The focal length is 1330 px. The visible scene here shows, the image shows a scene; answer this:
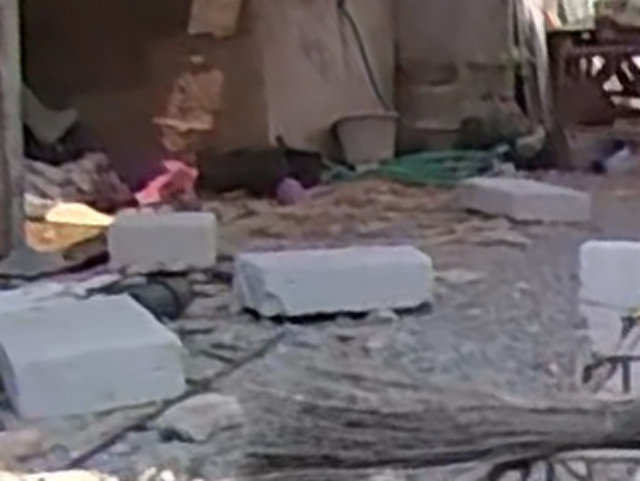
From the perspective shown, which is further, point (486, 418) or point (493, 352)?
point (493, 352)

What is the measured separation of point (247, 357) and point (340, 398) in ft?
3.523

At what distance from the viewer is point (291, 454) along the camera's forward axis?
0.725 metres

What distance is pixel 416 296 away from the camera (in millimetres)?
2018

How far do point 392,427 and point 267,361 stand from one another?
1.068 metres

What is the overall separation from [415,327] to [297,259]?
229mm

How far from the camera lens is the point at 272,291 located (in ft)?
6.617

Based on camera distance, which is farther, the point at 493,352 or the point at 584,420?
the point at 493,352

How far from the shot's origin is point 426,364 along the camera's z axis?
172.2 centimetres

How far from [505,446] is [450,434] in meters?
0.030

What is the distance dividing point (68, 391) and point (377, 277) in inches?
23.27

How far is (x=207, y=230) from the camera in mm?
2588

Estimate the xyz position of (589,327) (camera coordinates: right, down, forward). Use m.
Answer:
(0.279, 0.090, 1.352)

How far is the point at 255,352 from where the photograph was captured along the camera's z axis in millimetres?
1840

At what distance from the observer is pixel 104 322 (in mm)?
1677

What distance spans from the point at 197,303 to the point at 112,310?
15.96 inches

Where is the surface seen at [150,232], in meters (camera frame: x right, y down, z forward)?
(-0.307, -0.015, 2.457)

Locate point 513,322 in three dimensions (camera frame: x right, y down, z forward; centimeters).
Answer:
(28.6, 12.1, 194.6)

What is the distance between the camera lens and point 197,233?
2.549m

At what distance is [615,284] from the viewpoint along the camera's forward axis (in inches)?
53.33

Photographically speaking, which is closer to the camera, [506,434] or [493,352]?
[506,434]
